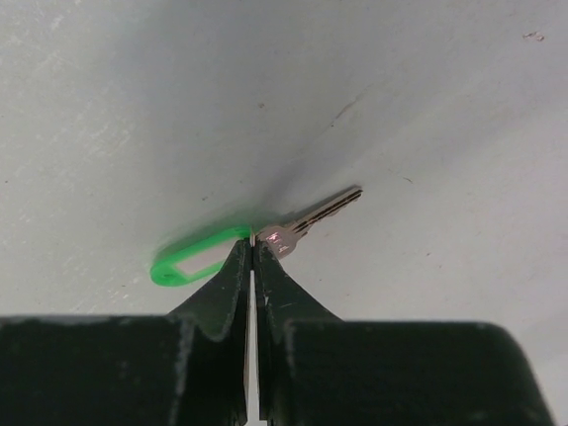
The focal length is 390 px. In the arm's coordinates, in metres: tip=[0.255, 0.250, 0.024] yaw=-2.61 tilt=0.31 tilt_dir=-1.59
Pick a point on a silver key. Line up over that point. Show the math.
Silver key: pixel (319, 213)
Going straight down, the gripper lands at: (248, 229)
Error right in the picture ~ 0.029 m
Error up in the picture ~ 0.005 m
Picture right, in the arm's axes = (cos(yaw), sin(yaw)) = (cos(-2.61), sin(-2.61)) = (-0.862, -0.507)
Picture up, in the arm's axes = (-sin(yaw), cos(yaw)) = (0.507, -0.862)
Move = error right * picture right + error up * picture up = 0.029 * (-0.862, -0.507) + 0.005 * (0.507, -0.862) = (-0.022, -0.019) m
Target = tip + move = (0.255, 0.250) + (-0.022, -0.019) = (0.233, 0.231) m
Length of the move = sqrt((-0.022)**2 + (-0.019)**2) = 0.029 m
Lined up already (within 0.02 m)? 0.029 >= 0.02, so no
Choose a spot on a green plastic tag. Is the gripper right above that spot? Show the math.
Green plastic tag: pixel (192, 260)
Going straight down, the gripper lands at: (248, 229)
Error right in the picture ~ -0.024 m
Error up in the picture ~ -0.014 m
Picture right, in the arm's axes = (cos(yaw), sin(yaw)) = (cos(-2.61), sin(-2.61)) = (-0.862, -0.507)
Picture up, in the arm's axes = (-sin(yaw), cos(yaw)) = (0.507, -0.862)
Move = error right * picture right + error up * picture up = -0.024 * (-0.862, -0.507) + (-0.014) * (0.507, -0.862) = (0.014, 0.024) m
Target = tip + move = (0.255, 0.250) + (0.014, 0.024) = (0.269, 0.274) m
Length of the move = sqrt(0.014**2 + 0.024**2) = 0.028 m
Lined up (within 0.02 m)? 0.028 >= 0.02, so no
